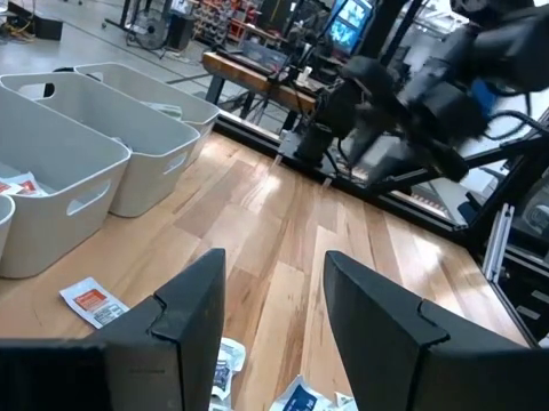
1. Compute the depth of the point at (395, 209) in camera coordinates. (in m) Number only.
0.781
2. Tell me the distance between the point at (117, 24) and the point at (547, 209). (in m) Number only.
4.435
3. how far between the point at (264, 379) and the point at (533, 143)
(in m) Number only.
0.688
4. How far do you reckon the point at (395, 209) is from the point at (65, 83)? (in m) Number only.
0.631
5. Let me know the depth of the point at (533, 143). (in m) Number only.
0.712
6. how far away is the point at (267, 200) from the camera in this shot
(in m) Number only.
0.579
